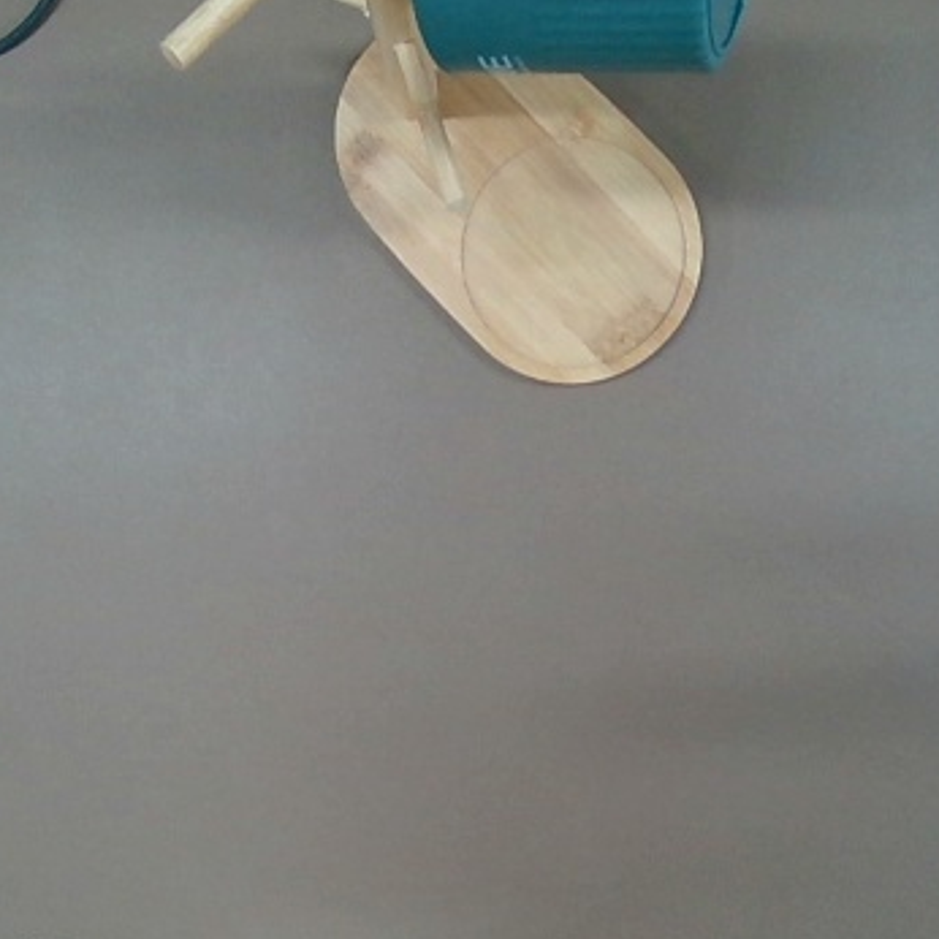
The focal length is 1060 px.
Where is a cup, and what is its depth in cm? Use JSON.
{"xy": [579, 9], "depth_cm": 32.3}
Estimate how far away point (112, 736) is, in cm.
61.7
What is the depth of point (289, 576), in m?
0.601
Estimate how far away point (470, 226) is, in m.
0.559
